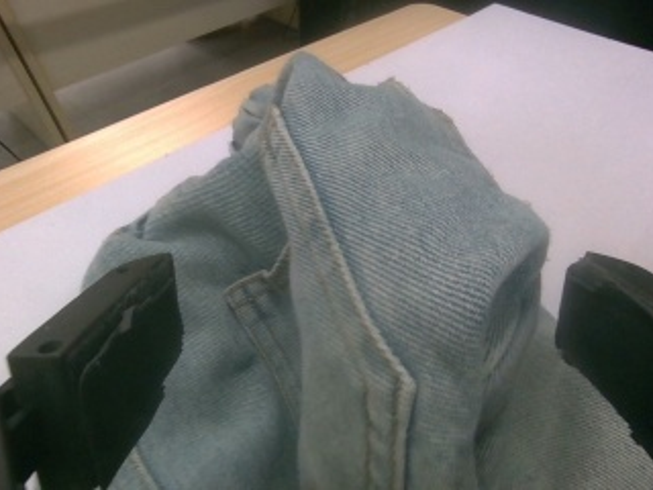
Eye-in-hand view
I'd like the distance from the camera to the denim seen at x=372, y=268. Report lengths in centimeters.
8.0 cm.
Could you estimate how far the surface at x=149, y=386 is from the camera, in centimeters?
8.0 cm.
camera to the surface at x=280, y=27 distance pls
Report lengths in centimeters.
196.7 cm.
